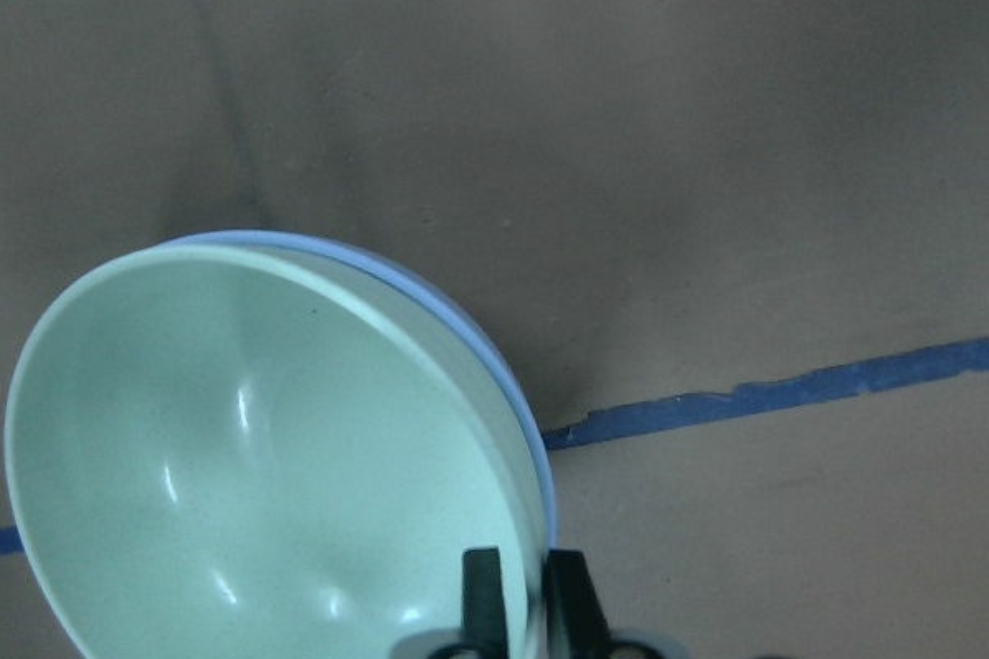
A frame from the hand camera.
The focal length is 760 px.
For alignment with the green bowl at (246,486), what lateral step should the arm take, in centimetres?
7.6 centimetres to the left
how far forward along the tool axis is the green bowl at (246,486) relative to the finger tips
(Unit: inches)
2.6 inches
